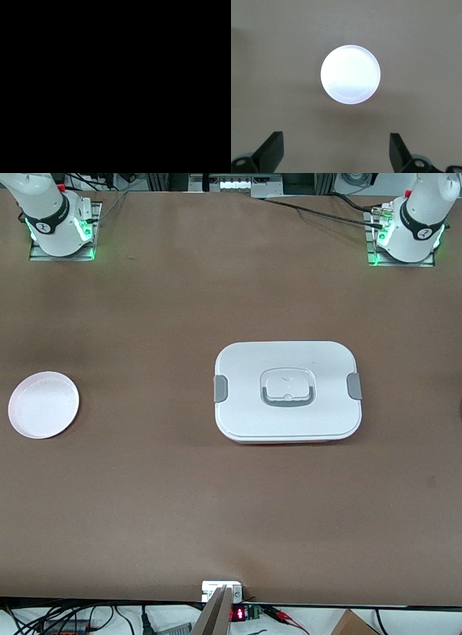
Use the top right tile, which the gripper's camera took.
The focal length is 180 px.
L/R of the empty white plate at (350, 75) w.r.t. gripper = Right
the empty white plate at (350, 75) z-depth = 0.572 meters
